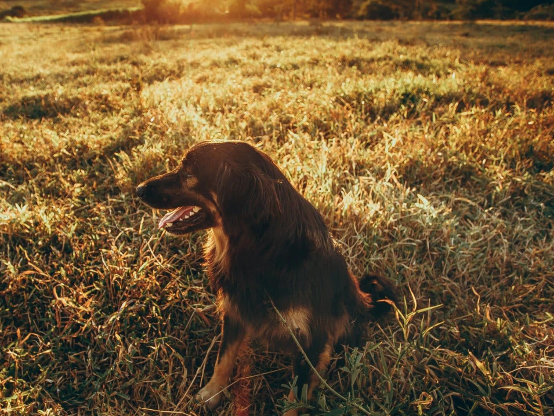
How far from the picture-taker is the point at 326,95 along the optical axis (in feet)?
19.3

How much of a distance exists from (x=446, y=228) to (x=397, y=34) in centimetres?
1545

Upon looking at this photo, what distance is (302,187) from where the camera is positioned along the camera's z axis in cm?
339

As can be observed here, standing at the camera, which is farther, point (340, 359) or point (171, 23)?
point (171, 23)

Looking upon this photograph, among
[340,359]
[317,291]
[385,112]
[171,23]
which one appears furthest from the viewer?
[171,23]

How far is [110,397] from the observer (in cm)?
198

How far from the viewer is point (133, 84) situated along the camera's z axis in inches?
266

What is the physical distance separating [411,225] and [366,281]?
2.76 ft

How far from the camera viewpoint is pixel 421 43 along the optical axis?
1299 cm

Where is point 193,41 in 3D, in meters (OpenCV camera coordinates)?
(-3.29, -6.37, 13.91)

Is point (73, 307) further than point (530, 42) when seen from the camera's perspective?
No

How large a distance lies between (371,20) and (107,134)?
33.0m

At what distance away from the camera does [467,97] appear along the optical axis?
6.09 m

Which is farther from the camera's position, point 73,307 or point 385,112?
point 385,112

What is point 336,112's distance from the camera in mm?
5131

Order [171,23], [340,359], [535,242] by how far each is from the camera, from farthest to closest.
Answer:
[171,23], [535,242], [340,359]

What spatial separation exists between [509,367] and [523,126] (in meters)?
3.60

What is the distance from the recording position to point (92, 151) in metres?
3.91

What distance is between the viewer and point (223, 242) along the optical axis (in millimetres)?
1994

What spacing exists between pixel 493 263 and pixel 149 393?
2.67 meters

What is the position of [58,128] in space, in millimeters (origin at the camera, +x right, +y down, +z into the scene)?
(-2957, -1075, 4582)

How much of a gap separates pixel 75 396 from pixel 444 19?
33.9m

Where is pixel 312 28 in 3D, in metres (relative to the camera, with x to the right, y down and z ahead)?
(1.55, -8.91, 19.00)
